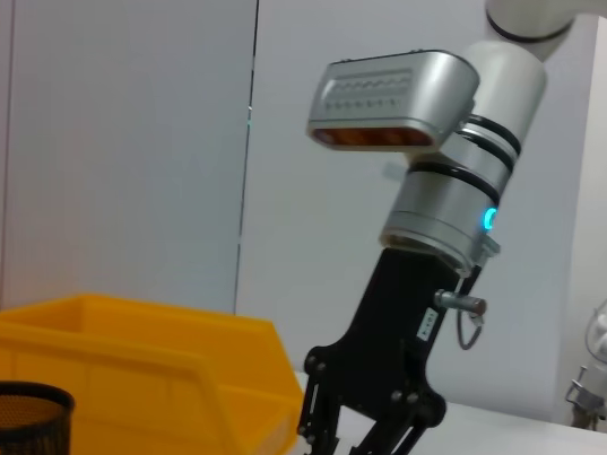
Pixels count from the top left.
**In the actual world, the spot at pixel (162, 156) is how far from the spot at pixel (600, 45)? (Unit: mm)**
around 2037 mm

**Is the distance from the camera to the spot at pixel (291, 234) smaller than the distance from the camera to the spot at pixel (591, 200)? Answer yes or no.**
yes

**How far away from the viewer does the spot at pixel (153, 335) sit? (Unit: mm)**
around 600 mm

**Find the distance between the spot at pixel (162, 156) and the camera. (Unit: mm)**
around 725 mm

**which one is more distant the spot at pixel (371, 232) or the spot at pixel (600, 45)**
the spot at pixel (600, 45)

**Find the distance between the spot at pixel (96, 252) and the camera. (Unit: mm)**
around 639 mm

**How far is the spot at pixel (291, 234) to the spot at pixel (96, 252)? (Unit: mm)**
around 304 mm

